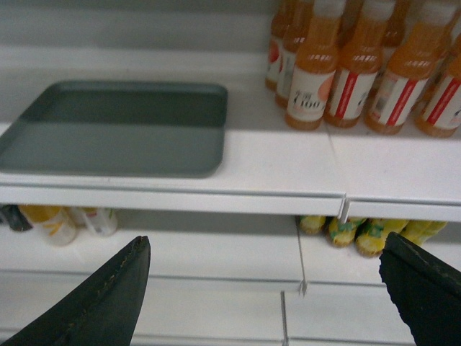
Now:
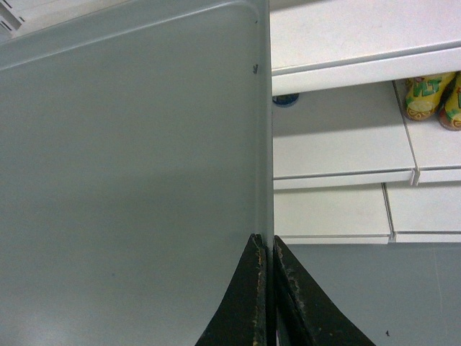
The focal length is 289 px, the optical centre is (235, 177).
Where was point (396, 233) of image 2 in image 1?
[289, 339]
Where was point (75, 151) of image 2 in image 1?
out of view
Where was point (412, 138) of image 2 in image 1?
[303, 251]
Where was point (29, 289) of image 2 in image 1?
out of view
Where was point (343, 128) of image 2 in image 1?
[246, 233]
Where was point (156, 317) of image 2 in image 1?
out of view
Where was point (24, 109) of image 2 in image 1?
out of view
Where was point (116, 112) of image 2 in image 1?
out of view
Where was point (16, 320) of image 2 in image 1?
out of view
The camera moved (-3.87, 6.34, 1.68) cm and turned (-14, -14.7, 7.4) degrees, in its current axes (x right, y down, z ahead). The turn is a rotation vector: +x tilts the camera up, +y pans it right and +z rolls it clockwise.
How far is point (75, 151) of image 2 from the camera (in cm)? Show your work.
Same point in image 1: out of view, so can't triangulate
Depth ≈ 16.3 cm
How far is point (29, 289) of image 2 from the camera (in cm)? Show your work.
Same point in image 1: out of view, so can't triangulate
Depth ≈ 13.0 cm
